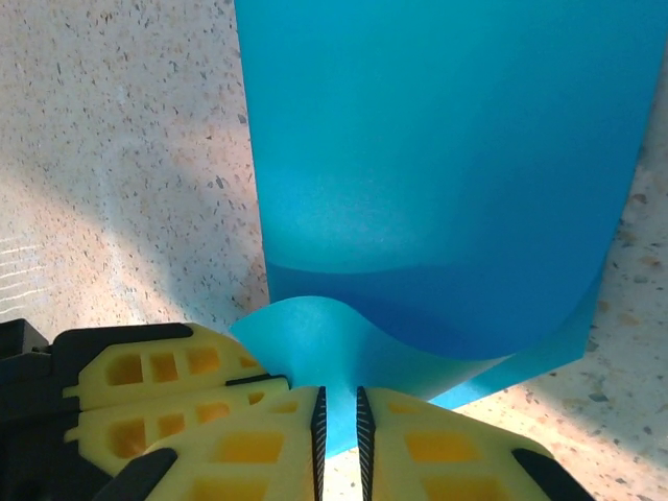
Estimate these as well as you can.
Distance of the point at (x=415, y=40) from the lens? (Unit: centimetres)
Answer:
Close to 8.9 cm.
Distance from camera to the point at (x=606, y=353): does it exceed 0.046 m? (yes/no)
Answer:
yes
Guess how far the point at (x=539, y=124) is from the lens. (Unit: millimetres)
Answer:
It's 78 mm away.
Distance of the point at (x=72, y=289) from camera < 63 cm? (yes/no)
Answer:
yes
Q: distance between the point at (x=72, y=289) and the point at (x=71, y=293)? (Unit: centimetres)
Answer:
About 0.6 cm apart.
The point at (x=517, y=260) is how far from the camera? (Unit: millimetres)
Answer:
Around 87 mm.
